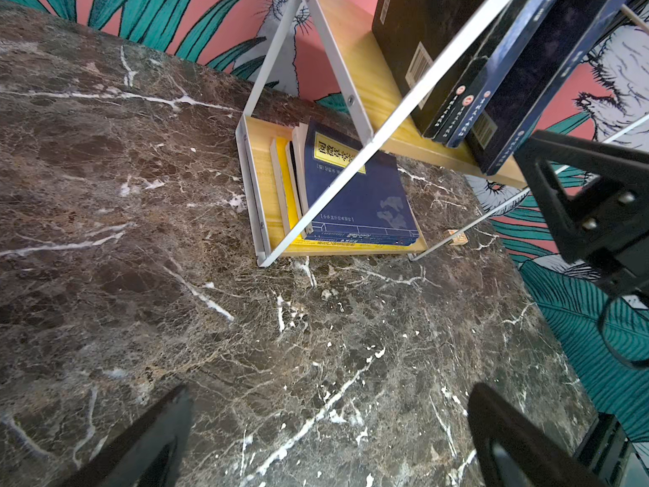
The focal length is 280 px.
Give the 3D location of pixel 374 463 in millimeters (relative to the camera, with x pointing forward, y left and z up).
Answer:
(305, -53, -218)

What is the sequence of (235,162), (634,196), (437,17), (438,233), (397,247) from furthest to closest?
(438,233) → (397,247) → (235,162) → (437,17) → (634,196)

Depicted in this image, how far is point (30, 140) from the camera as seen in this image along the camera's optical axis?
0.272 m

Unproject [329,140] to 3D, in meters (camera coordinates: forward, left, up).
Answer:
(0.354, -0.006, 0.121)

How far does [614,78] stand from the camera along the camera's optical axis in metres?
0.625

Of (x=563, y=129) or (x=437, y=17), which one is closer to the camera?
(x=437, y=17)

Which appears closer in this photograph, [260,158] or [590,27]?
[590,27]

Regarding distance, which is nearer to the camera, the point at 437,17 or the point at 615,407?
the point at 437,17

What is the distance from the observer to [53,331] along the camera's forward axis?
0.222m

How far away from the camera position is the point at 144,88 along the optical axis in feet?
1.202

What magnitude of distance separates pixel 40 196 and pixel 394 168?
0.414 m

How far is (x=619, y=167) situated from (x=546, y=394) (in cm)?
54.6

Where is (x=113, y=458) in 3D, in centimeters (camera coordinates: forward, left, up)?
(6.6, 4.8, -4.6)

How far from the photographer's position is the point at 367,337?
0.375 meters

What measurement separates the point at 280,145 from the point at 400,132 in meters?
0.202

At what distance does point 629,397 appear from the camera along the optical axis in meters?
0.622

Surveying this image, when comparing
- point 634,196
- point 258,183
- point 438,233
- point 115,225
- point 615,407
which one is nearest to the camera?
point 634,196

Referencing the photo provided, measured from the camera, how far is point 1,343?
0.675 feet

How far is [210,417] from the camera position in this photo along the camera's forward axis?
24.7 centimetres

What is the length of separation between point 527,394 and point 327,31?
0.617 metres

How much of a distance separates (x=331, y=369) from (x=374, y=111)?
256mm

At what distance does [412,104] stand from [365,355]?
283 mm

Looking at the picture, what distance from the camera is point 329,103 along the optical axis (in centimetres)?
59.9
